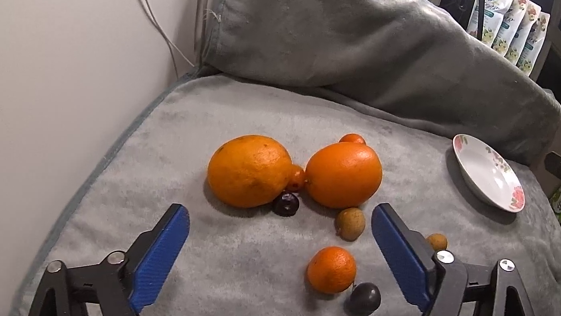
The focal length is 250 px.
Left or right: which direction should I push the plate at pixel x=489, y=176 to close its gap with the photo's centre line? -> left
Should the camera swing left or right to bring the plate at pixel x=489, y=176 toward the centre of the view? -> right
